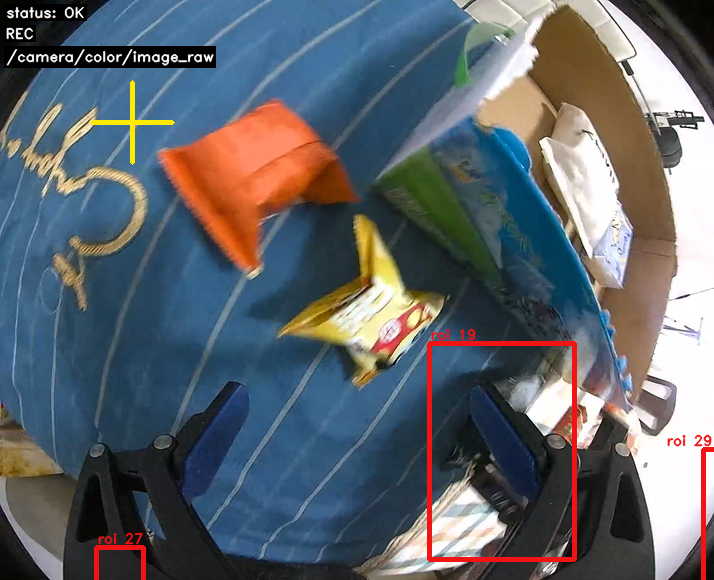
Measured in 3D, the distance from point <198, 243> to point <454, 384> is 0.305 m.
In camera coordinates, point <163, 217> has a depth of 0.178 m.
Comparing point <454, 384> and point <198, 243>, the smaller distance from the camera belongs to point <198, 243>.
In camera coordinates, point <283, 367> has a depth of 0.240 m.
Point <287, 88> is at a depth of 0.175 m.
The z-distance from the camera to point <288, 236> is 0.215 m.
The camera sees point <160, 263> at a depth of 0.187 m.
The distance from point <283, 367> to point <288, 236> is 0.118 m.
